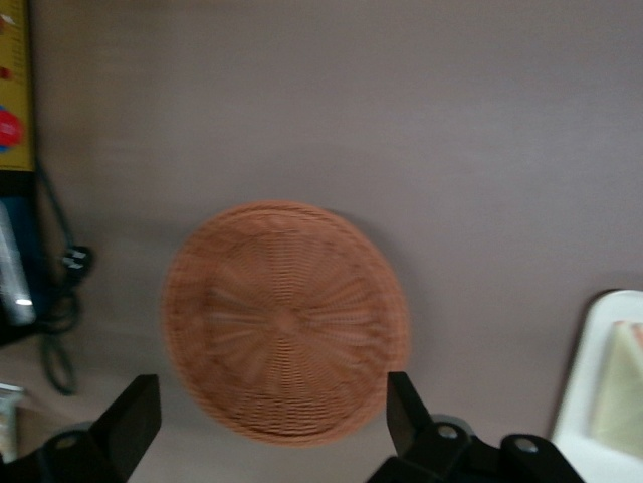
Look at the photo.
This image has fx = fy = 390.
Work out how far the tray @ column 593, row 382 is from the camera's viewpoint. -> The z-distance from the camera to the tray @ column 593, row 382 is 45 centimeters.
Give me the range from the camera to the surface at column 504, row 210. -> Seen from the camera, the surface at column 504, row 210 lies at a depth of 44 centimeters.
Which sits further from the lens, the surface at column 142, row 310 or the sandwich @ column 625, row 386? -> Of the sandwich @ column 625, row 386 and the surface at column 142, row 310, the more distant from the viewpoint is the surface at column 142, row 310.
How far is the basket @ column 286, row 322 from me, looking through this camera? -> The basket @ column 286, row 322 lies at roughly 49 centimeters from the camera.
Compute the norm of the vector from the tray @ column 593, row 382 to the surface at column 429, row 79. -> The distance of the tray @ column 593, row 382 from the surface at column 429, row 79 is about 39 centimeters.
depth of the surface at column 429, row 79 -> The distance between the camera and the surface at column 429, row 79 comes out to 43 centimeters.
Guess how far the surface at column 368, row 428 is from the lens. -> The surface at column 368, row 428 is at a depth of 51 centimeters.
